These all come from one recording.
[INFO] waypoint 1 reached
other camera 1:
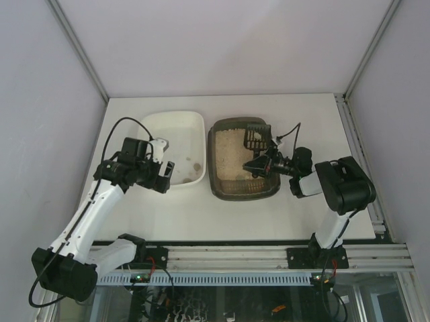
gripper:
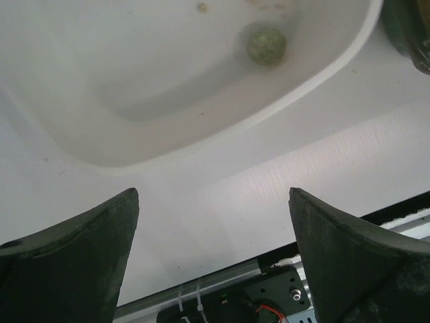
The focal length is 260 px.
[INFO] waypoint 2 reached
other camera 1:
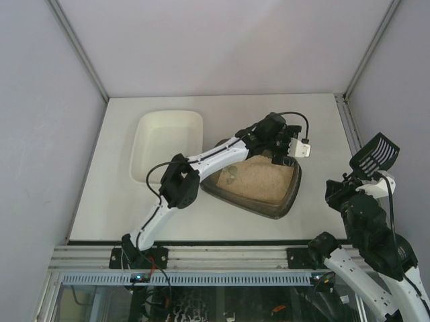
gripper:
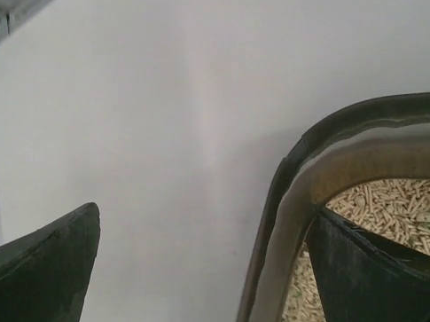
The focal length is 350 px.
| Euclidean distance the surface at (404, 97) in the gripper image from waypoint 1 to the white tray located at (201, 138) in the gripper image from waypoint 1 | 0.223 metres |
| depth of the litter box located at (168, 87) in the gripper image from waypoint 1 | 0.265 metres |
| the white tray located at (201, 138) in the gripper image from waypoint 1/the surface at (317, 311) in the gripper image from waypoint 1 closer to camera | the surface at (317, 311) in the gripper image from waypoint 1 |
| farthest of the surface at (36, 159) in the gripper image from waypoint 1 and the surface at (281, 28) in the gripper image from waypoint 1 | the surface at (36, 159) in the gripper image from waypoint 1 |
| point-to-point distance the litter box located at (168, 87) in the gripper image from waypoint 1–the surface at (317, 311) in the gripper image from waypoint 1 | 0.228 metres |
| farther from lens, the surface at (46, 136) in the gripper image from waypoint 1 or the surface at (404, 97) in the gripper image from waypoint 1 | the surface at (404, 97) in the gripper image from waypoint 1 |
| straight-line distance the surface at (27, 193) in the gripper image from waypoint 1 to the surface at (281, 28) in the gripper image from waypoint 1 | 0.331 metres |
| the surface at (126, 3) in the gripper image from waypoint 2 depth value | 0.337 metres |
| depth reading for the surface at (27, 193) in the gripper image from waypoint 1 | 0.301 metres |
